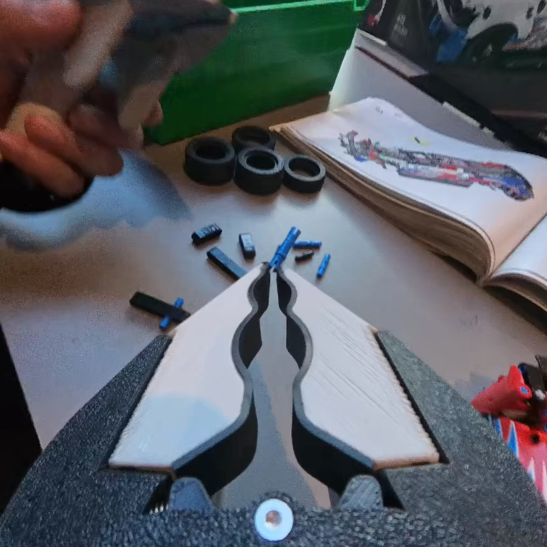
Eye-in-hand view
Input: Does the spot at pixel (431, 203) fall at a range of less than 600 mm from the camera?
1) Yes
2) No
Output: 1)
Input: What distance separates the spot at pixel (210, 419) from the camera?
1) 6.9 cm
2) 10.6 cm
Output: 1)
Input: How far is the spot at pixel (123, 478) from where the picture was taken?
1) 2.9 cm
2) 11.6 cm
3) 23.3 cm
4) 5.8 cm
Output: 4)
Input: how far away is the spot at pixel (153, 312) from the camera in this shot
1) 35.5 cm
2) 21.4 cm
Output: 2)
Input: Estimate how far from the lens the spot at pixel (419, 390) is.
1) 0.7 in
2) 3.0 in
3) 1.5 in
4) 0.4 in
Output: 2)
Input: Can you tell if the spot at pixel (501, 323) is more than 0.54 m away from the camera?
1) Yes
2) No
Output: 2)
